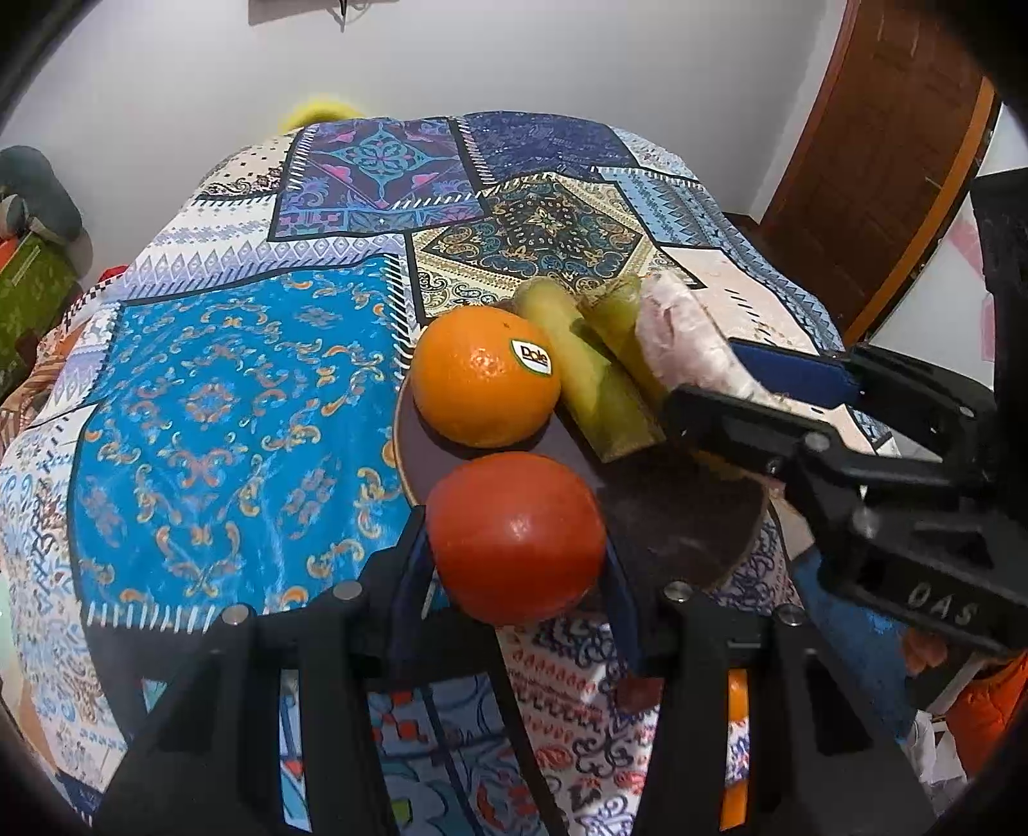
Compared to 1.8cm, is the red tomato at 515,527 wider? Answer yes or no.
yes

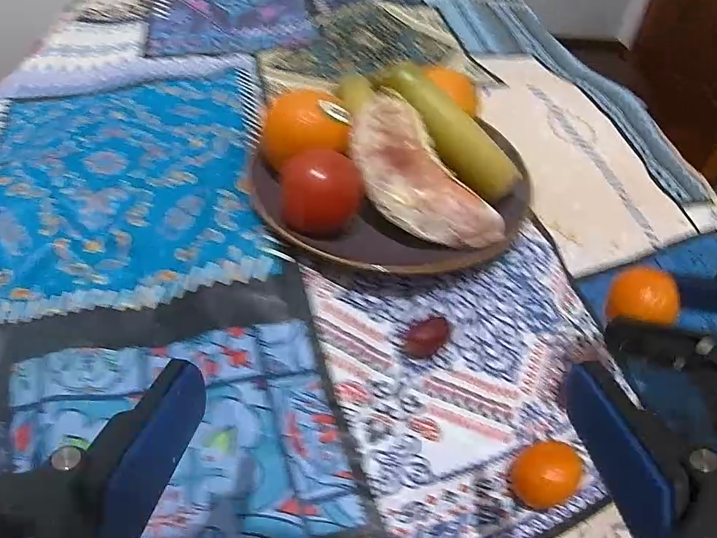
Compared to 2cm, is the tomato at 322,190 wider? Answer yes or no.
yes

